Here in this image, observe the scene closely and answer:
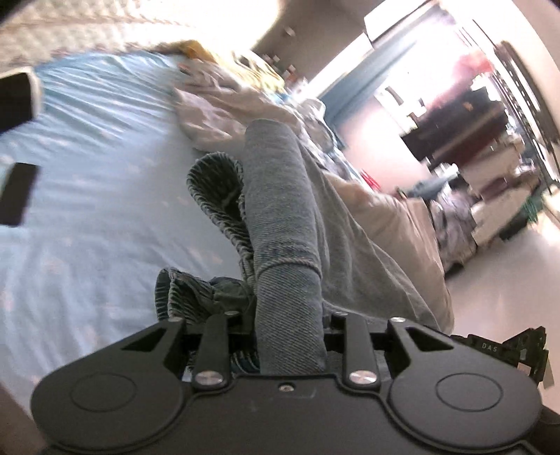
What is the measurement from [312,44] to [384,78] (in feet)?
3.133

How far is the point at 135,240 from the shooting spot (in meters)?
0.429

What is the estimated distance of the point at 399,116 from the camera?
2.243 metres

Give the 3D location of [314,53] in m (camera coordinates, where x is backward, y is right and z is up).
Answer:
(-1.582, 0.208, 1.405)

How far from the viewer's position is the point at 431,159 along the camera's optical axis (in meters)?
1.638

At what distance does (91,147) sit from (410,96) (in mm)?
2589

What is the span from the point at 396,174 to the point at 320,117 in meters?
1.751

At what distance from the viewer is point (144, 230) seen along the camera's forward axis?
1.487ft

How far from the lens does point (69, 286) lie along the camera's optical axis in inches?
11.93

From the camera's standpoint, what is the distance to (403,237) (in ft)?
2.739

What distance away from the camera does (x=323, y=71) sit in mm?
1677

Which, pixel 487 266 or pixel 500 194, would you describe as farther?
pixel 487 266

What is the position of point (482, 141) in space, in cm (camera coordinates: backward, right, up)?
(-136.7, 140.4, 71.1)

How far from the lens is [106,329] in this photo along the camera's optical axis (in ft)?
1.043

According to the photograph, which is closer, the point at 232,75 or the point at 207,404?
the point at 207,404

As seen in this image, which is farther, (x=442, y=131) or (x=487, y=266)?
(x=487, y=266)

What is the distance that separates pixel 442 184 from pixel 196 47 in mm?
2508

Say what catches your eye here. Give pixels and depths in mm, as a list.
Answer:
- denim garment (280, 224): 112 mm
